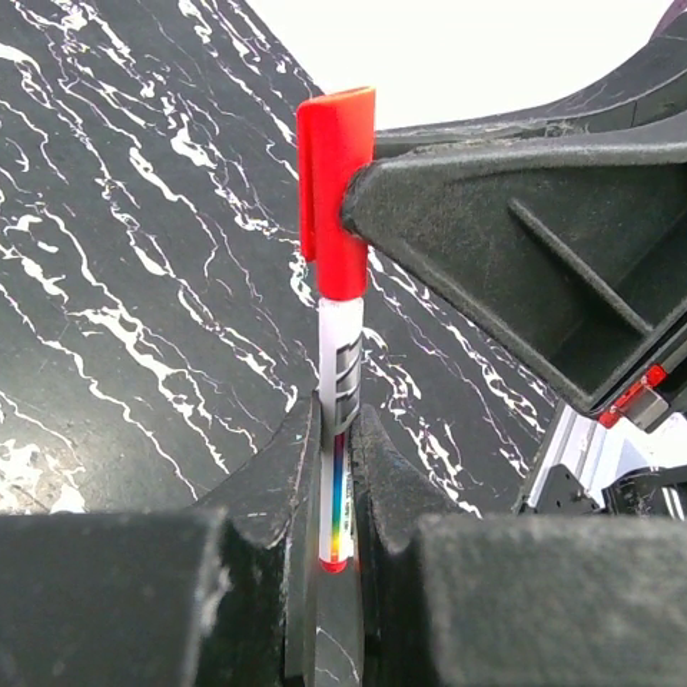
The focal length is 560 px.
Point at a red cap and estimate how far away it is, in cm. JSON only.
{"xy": [335, 125], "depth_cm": 9.8}
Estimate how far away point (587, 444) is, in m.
0.608
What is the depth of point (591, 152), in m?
0.110
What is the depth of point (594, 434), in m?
0.626
